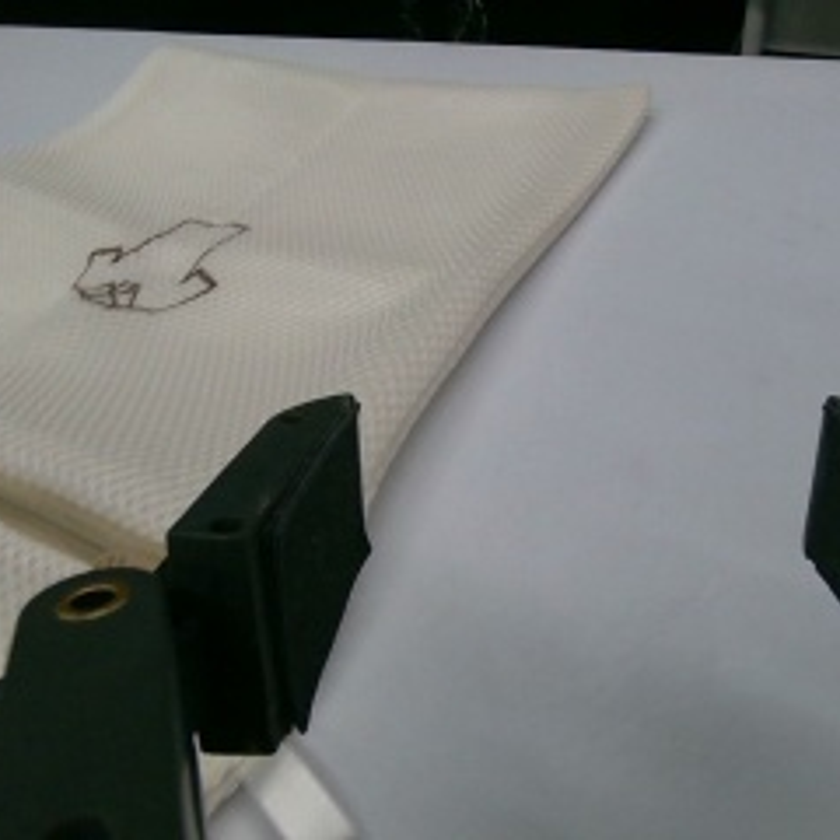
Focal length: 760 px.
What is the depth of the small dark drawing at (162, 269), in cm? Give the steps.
Real size ≈ 5.3 cm
Edges: (77, 297), (214, 253)
Size in the image = √((214 − 77)² + (297 − 253)²) = 144 px
Depth = focal length × real size ÷ size in the image = 760 × 5.3 ÷ 144 = 28.0 cm
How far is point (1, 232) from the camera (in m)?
0.335
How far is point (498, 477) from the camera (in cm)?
21.7
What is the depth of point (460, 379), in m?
0.247
